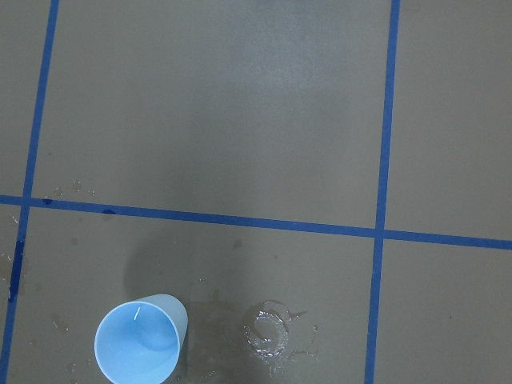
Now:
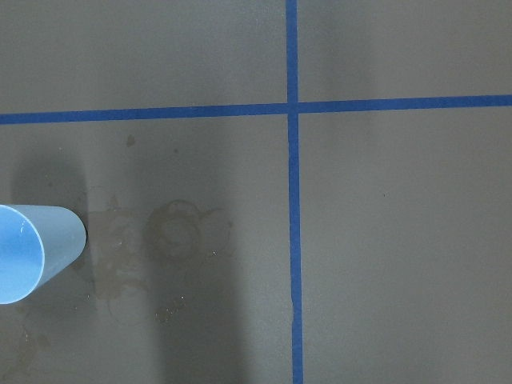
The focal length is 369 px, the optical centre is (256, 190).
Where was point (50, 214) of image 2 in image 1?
[170, 306]
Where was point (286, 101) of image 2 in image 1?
[374, 226]
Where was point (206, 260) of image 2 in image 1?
[291, 357]
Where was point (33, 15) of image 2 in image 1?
[169, 129]
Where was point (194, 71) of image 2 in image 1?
[300, 193]
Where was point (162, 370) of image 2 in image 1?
out of view
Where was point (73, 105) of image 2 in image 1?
[192, 207]
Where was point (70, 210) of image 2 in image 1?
[176, 298]
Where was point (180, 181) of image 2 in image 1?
[276, 284]
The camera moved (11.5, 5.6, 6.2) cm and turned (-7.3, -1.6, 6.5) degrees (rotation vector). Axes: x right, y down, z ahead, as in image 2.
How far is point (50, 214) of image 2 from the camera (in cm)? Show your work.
Same point in image 1: (170, 306)
Lens distortion: small
Without the rotation = (170, 306) rotated by (7.3, 1.6, -6.5) degrees = (194, 264)
Shift in x = 194 - 50 = 144 px
Pixels from centre = 194 - 256 = -62 px
Depth = (focal length × move right - pixels from centre × move ahead) / shift = (369 × 11.5 - (-62) × 6.2) / 144 = (4243.5 - (-384.4)) / 144 = 4627.9 / 144 = 32.1 cm
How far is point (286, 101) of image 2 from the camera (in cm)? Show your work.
Same point in image 1: (374, 226)
Lens distortion: small
Without the rotation = (374, 226) rotated by (7.3, 1.6, -6.5) degrees = (386, 165)
Shift in x = 386 - 286 = 100 px
Pixels from centre = 386 - 256 = 130 px
Depth = (focal length × move right - pixels from centre × move ahead) / shift = (369 × 11.5 - 130 × 6.2) / 100 = (4243.5 - 806) / 100 = 3437.5 / 100 = 34.4 cm
